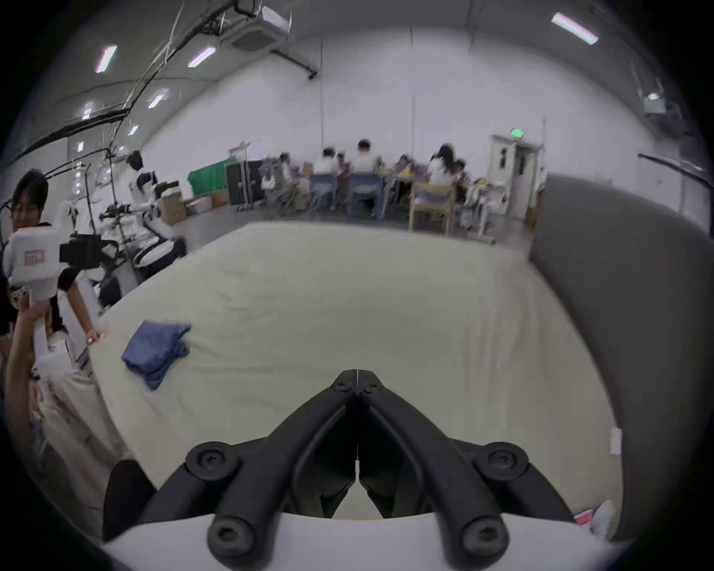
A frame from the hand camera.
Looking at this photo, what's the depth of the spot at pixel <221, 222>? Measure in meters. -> 4.096 meters
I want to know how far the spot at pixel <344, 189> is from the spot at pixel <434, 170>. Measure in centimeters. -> 170.6 centimeters
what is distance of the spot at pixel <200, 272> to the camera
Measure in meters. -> 0.831 meters
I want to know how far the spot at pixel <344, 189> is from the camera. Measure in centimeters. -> 351.6 centimeters
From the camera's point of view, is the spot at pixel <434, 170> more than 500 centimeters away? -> nope
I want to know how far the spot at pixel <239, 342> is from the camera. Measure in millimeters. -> 494 millimeters
